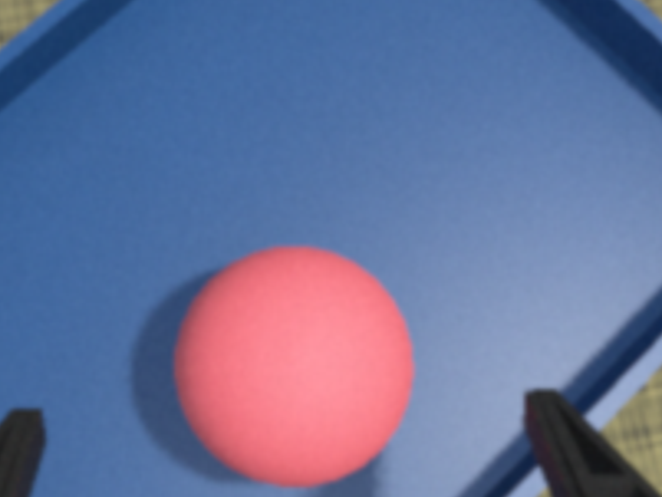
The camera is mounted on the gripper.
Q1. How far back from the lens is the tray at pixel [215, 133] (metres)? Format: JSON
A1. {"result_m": 0.282}

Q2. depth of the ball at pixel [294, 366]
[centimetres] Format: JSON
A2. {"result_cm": 21.5}

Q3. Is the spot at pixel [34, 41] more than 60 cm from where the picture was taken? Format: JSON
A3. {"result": false}

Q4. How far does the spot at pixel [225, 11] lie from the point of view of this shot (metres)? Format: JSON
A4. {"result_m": 0.289}

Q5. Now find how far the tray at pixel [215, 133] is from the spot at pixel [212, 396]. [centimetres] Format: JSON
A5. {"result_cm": 8.9}

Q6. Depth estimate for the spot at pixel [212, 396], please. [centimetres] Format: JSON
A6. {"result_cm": 22.1}

